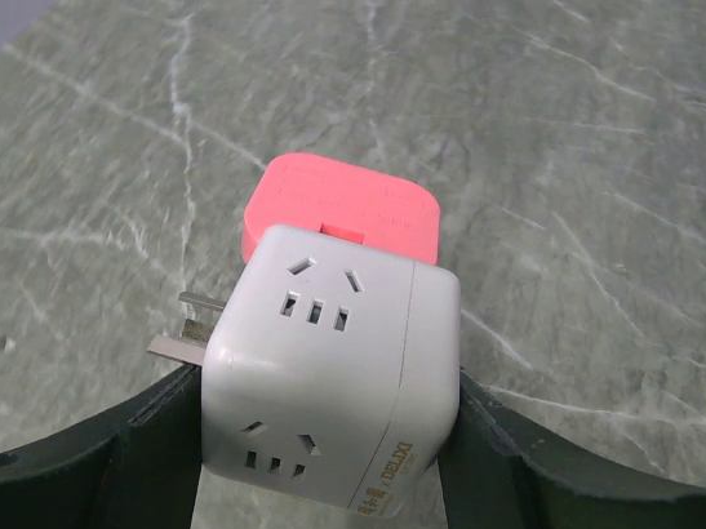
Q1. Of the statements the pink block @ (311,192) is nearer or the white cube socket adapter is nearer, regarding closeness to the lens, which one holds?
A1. the white cube socket adapter is nearer

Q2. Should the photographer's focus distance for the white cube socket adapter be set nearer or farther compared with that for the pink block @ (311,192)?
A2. nearer

